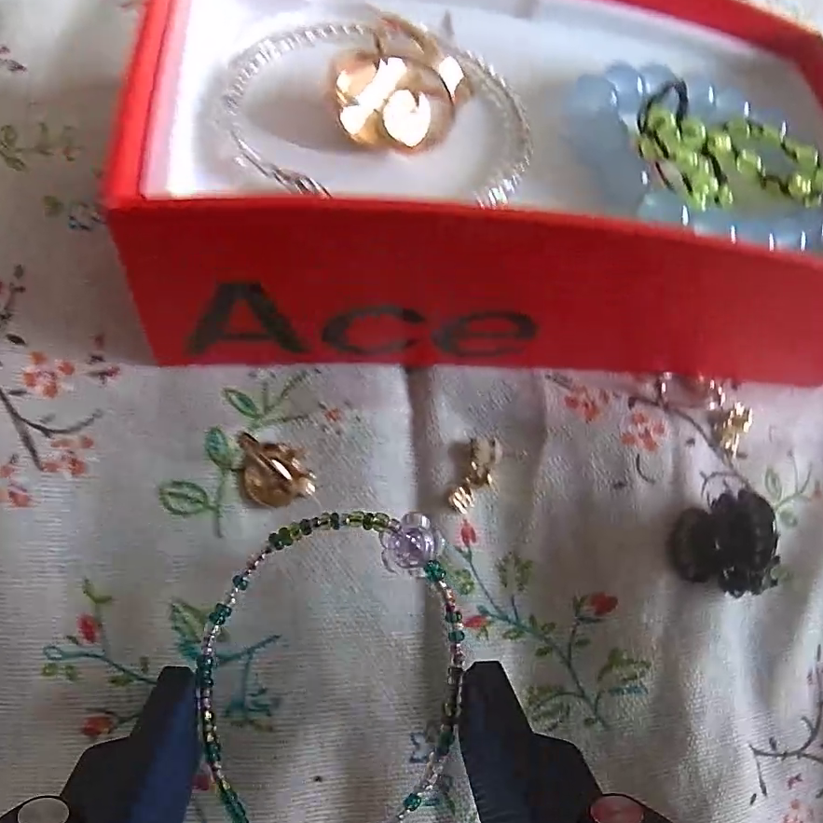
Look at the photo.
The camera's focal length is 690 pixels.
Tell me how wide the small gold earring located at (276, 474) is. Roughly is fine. Approximately 13 mm
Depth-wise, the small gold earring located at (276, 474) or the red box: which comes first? The red box
